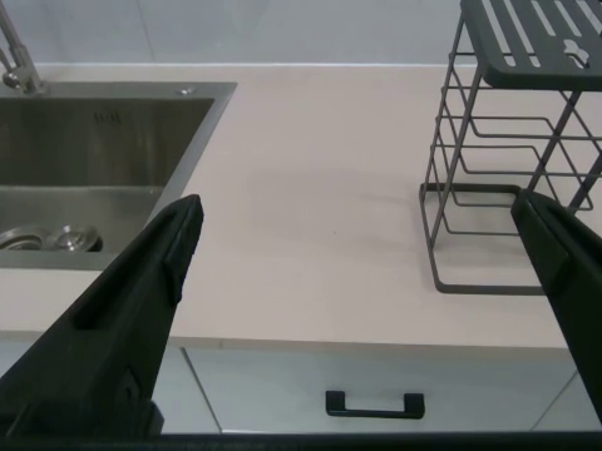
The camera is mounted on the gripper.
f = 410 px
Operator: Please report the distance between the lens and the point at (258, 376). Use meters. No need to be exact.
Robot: 0.36 m
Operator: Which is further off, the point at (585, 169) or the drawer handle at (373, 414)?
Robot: The point at (585, 169)
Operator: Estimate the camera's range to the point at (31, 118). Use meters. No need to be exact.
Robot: 0.72 m
